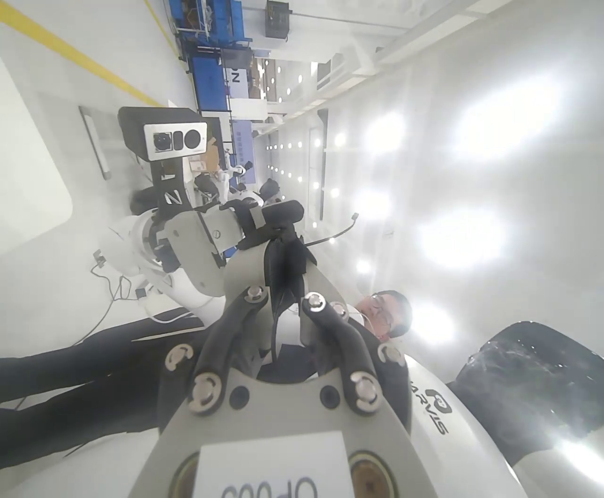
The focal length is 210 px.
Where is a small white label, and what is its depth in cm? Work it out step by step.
Position in the image: (307, 466)
Opposite edges: (198, 464), (348, 464)
Span in pixels = 348 − 198 = 150 px
True span ≈ 3.4 cm
Depth = focal length × true span ÷ span in pixels = 210 × 3.4 ÷ 150 = 4.8 cm
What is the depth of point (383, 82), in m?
4.502
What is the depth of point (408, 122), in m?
4.095
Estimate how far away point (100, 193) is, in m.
1.645
